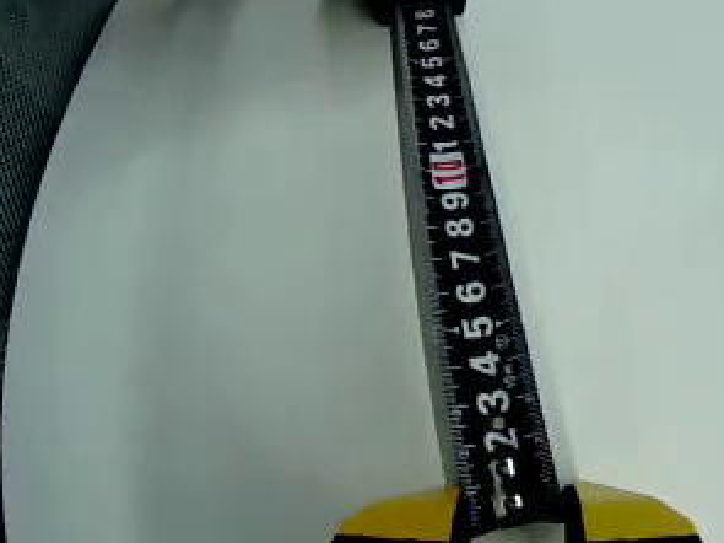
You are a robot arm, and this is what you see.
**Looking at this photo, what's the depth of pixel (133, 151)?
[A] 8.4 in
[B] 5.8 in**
[A]

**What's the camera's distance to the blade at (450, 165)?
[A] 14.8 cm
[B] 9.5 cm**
[A]

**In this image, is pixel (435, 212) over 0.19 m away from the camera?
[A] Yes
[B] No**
[B]

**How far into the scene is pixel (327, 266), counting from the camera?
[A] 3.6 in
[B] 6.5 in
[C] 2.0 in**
[B]

